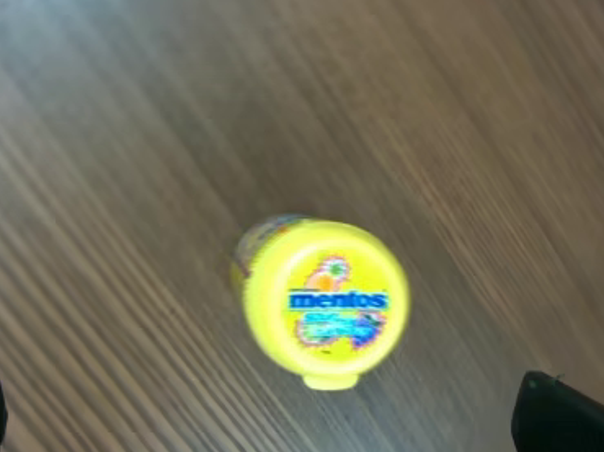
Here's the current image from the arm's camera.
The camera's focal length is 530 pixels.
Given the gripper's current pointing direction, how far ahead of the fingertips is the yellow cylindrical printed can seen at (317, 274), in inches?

3.2 inches.

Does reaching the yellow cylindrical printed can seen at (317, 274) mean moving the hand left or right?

Right.

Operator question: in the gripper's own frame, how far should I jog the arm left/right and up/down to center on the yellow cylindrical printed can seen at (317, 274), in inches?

Right: 0.7 inches and down: 1.0 inches.

